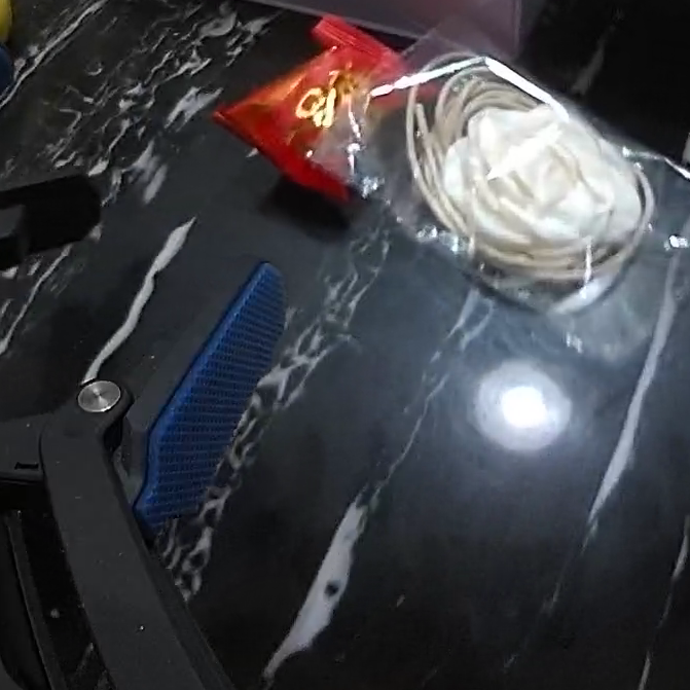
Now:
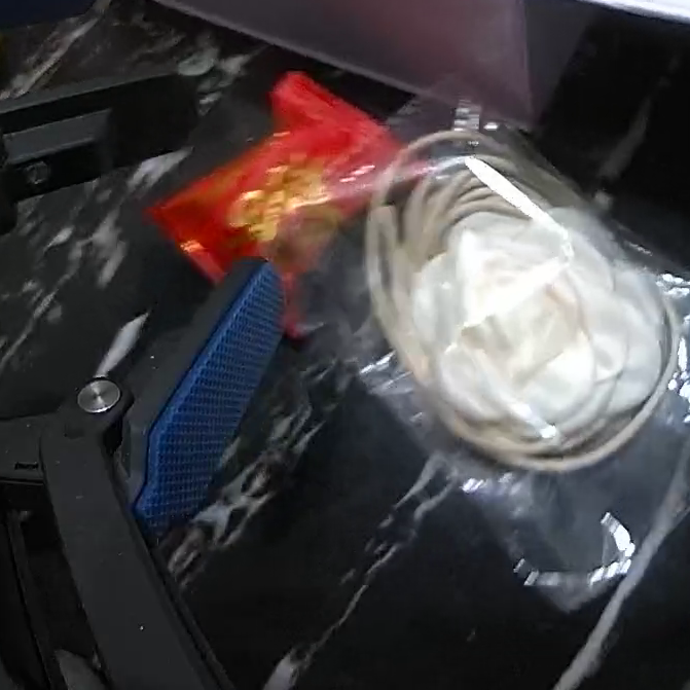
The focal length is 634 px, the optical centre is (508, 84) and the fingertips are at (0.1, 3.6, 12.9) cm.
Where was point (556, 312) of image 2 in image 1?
[559, 166]
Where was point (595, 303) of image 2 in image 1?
[587, 162]
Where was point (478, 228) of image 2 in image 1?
[492, 115]
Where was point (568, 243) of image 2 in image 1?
[560, 120]
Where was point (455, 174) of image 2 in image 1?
[468, 80]
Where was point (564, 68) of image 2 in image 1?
[535, 20]
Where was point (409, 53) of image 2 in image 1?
[415, 4]
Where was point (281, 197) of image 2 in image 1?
[337, 94]
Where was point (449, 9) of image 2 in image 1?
out of view
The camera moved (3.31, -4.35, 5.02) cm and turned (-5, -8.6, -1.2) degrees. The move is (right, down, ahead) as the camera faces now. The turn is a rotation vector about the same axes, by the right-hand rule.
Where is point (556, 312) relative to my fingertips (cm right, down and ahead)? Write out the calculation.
Same point in image 1: (559, 166)
Lens distortion: small
Without the rotation = (559, 166) rotated by (5, 8.6, 1.2) degrees = (655, 113)
Parallax in y = 113 − 312 = -199 px
Pixels from centre = 113 − 84 = 29 px
Depth = (focal length × move down − pixels from centre × move ahead) ÷ parallax = (634 × (-4.35) − 29 × 5.02) ÷ (-199) = (-2757.9 − 145.58) ÷ (-199) = -2903.48 ÷ (-199) = 14.6 cm
Right of the camera ≈ 1.2 cm
Down from the camera ≈ 5.5 cm
Offset = (right, down, depth) − fingertips = (1.2, 5.5, 14.6) − (0.1, 3.6, 12.9) = (1.1, 1.9, 1.7) cm
Between the fingers? no
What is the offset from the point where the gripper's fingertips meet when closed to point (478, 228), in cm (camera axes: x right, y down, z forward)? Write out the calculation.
Same point in image 1: (492, 115)
Lens distortion: small
Without the rotation = (492, 115) rotated by (5, 8.6, 1.2) degrees = (588, 60)
Parallax in y = 60 − 228 = -168 px
Pixels from centre = 60 − 84 = -24 px
Depth = (focal length × move down − pixels from centre × move ahead) ÷ parallax = (634 × (-4.35) − (-24) × 5.02) ÷ (-168) = (-2757.9 − (-120.48)) ÷ (-168) = -2637.42 ÷ (-168) = 15.7 cm
Right of the camera = (x − centre x) × depth ÷ focal length = (478 − 508) × 15.7 ÷ 634 = -0.7 cm
Down from the camera = (y − centre y) × depth ÷ focal length = (228 − 84) × 15.7 ÷ 634 = 3.6 cm
Offset = (right, down, depth) − fingertips = (-0.7, 3.6, 15.7) − (0.1, 3.6, 12.9) = (-0.8, 0.0, 2.8) cm
Between the fingers? no
